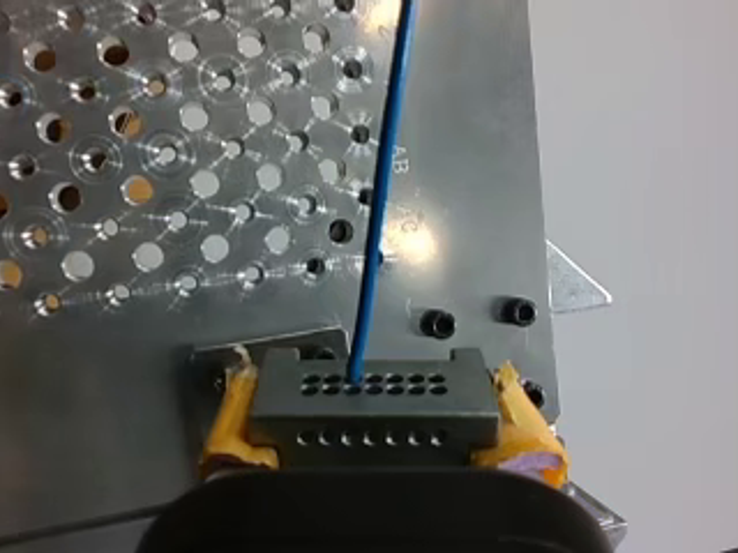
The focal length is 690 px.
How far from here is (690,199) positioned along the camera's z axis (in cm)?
28.0

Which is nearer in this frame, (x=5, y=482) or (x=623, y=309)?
(x=5, y=482)

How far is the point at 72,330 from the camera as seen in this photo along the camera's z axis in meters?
0.208

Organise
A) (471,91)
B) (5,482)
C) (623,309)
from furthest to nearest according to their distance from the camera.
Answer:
(623,309) → (471,91) → (5,482)

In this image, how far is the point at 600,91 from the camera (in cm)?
26.3

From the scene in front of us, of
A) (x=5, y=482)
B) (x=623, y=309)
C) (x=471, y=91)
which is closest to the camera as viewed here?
(x=5, y=482)

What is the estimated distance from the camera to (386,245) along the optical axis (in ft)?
0.755

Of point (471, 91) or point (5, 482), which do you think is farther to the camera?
point (471, 91)

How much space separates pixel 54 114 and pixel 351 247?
0.096 metres

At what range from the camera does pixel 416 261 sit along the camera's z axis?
0.233 m

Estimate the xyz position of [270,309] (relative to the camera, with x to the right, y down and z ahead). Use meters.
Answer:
(-0.031, 0.011, 0.222)

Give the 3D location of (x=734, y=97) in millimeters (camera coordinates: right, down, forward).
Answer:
(144, -70, 278)

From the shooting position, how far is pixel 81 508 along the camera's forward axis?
21.2cm

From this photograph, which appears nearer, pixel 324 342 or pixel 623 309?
pixel 324 342

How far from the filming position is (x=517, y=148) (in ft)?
0.781

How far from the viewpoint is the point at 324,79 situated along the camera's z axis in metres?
0.220

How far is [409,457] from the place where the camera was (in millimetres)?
115

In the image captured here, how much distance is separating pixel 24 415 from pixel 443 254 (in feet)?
0.461

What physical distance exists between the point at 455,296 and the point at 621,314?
0.084m

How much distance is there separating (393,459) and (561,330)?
0.174 meters

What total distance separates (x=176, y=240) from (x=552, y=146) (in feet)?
0.464

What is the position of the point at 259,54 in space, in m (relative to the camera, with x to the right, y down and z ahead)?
(-0.034, -0.068, 0.215)

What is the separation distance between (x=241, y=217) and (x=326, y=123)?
0.132 feet
